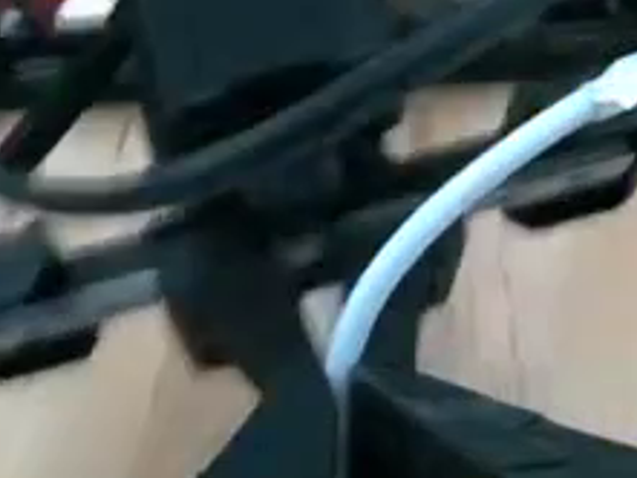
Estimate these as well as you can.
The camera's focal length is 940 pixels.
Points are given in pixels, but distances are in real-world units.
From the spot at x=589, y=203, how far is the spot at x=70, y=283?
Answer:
138mm
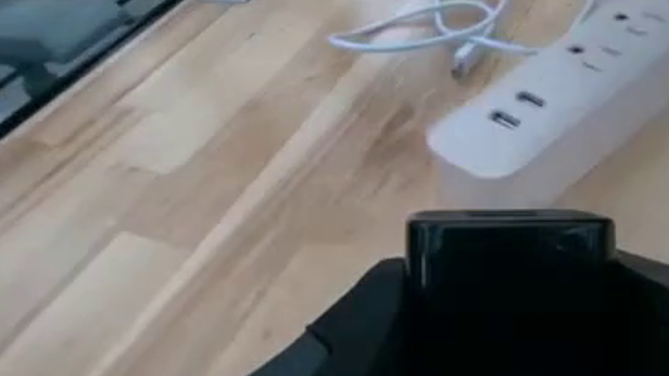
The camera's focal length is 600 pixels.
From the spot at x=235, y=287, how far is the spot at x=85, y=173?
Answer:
133mm
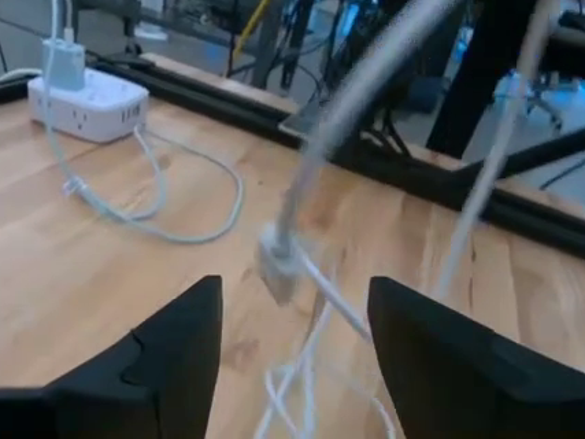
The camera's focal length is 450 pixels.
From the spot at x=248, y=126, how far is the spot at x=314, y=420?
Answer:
409mm
